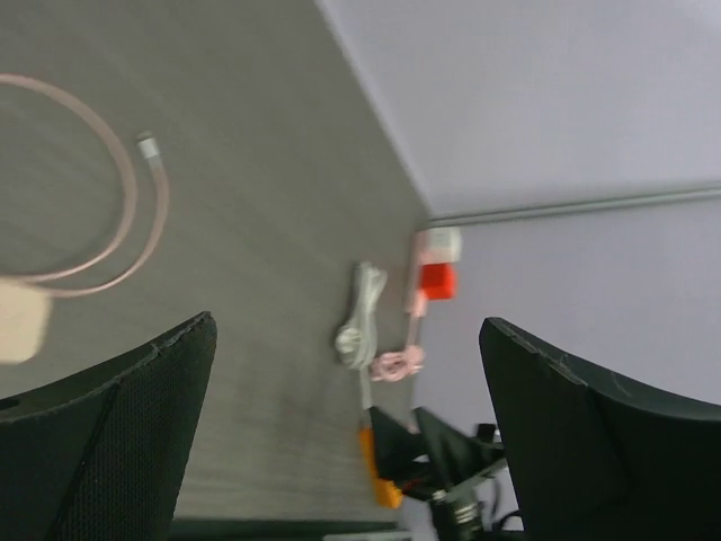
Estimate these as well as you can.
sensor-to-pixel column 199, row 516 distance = 0.405 m
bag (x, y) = Not visible
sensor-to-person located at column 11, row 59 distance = No person in view
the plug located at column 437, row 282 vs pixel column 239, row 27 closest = Pixel column 239, row 27
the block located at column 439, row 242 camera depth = 0.968 m
